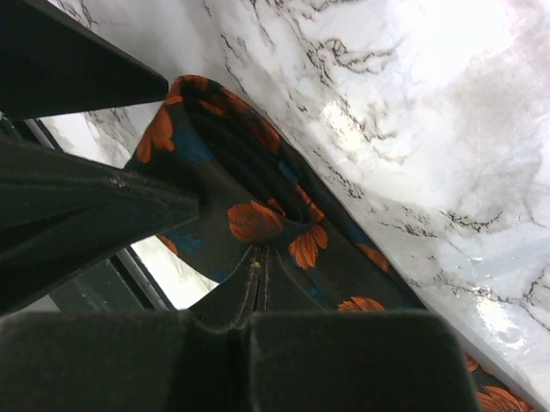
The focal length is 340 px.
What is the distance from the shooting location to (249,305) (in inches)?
3.27

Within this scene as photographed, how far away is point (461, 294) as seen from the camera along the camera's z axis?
14.9 cm

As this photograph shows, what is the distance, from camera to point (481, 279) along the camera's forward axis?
14.3 cm

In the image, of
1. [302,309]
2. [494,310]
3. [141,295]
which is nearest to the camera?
[302,309]

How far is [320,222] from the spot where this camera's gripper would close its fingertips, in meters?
0.03

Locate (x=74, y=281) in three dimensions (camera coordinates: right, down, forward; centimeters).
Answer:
(-18.9, 6.9, 31.0)

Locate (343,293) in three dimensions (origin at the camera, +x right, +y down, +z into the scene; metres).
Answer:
(0.032, 0.042, 0.163)

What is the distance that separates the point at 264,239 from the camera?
0.472ft

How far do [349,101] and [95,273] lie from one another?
26.1 cm

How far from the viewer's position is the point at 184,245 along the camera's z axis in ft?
0.50

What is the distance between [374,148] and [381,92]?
0.02m

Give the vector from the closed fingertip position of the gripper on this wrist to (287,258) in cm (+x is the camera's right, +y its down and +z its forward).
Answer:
(1.1, 0.4, 0.9)

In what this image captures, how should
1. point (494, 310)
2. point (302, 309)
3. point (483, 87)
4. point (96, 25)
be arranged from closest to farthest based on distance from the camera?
point (302, 309) < point (483, 87) < point (494, 310) < point (96, 25)

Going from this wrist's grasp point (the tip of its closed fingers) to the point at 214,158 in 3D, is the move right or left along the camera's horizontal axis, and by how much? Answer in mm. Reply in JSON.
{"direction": "left", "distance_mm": 19}

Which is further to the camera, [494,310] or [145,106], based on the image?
[145,106]

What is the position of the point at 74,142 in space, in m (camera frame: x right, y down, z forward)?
(-0.150, -0.048, 0.246)

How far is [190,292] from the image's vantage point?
0.785 feet

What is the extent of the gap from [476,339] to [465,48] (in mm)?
125

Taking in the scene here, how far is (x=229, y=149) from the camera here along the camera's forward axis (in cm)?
14.7

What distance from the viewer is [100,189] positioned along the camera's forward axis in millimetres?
99

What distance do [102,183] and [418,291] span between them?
0.14m

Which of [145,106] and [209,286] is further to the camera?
[209,286]

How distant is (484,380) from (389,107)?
0.435ft

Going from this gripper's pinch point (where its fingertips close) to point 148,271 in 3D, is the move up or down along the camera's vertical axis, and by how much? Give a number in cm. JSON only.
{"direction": "down", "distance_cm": 3.0}

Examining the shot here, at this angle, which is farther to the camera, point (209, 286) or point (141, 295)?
point (141, 295)

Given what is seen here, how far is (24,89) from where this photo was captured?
0.493 ft

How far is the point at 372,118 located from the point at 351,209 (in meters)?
0.04
